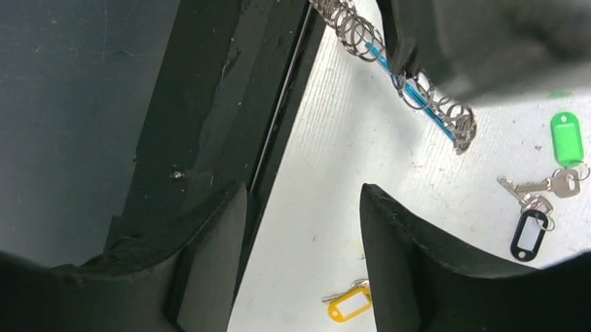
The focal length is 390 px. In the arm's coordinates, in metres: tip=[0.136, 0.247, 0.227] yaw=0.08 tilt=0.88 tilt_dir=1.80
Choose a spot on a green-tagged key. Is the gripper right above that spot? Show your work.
Green-tagged key: at (566, 124)
Going straight down, the gripper lands at: (346, 163)
Offset right in the picture: about 0.194 m
Offset up in the picture: about 0.037 m
Picture right, in the arm's axes = (cos(yaw), sin(yaw)) = (cos(0.08), sin(0.08)) = (0.997, 0.080)
Picture up, in the arm's axes = (-sin(yaw), cos(yaw)) = (-0.080, 0.997)
Move = offset right * picture right + offset up * picture up = 0.194 * (0.997, 0.080) + 0.037 * (-0.080, 0.997) = (0.190, 0.052) m
Goal = tip + move = (0.136, 0.247) + (0.190, 0.052) = (0.326, 0.299) m
Distance to move = sqrt(0.190^2 + 0.052^2) = 0.197 m
Lined up (within 0.02 m)? 0.197 >= 0.02, so no
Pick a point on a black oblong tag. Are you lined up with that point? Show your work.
Black oblong tag: at (533, 223)
Going straight down, the gripper lands at: (346, 163)
Offset right in the picture: about 0.166 m
Offset up in the picture: about -0.051 m
Picture right, in the arm's axes = (cos(yaw), sin(yaw)) = (cos(0.08), sin(0.08)) = (0.997, 0.080)
Picture up, in the arm's axes = (-sin(yaw), cos(yaw)) = (-0.080, 0.997)
Move = offset right * picture right + offset up * picture up = 0.166 * (0.997, 0.080) + (-0.051) * (-0.080, 0.997) = (0.170, -0.038) m
Goal = tip + move = (0.136, 0.247) + (0.170, -0.038) = (0.306, 0.209) m
Distance to move = sqrt(0.170^2 + (-0.038)^2) = 0.174 m
Lined up (within 0.02 m)? 0.174 >= 0.02, so no
